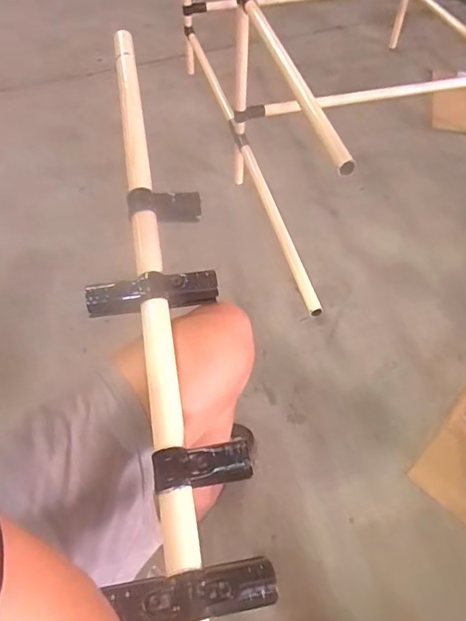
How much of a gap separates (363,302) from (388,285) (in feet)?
0.283

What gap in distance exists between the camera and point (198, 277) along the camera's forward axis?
1.646 feet

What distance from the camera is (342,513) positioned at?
0.901 m

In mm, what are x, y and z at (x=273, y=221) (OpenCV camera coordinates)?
(108, -240, 1313)

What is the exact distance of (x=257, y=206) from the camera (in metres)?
1.366

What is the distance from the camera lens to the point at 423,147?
5.240ft

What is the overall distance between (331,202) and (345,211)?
51 mm

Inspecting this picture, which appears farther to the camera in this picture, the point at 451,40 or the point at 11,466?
the point at 451,40

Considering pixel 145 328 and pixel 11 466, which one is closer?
pixel 11 466

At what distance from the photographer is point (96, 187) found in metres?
1.369

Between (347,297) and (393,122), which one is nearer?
(347,297)

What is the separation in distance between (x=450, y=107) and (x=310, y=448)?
1.214 meters

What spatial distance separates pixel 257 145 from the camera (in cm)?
151.9

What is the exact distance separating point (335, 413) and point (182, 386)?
2.038 feet

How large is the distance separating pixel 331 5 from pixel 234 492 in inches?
69.83

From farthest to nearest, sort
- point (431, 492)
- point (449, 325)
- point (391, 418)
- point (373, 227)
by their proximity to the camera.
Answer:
point (373, 227), point (449, 325), point (391, 418), point (431, 492)

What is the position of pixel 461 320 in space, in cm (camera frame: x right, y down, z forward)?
(54.0, 2.3, 115.6)

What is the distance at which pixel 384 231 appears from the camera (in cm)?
133.2

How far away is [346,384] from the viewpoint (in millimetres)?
1062

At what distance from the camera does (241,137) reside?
4.309 feet

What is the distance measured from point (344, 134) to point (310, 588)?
1305 mm

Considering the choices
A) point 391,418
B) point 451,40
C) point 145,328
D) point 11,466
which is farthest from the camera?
point 451,40

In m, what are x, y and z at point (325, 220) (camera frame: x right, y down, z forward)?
(0.260, -0.254, 1.379)
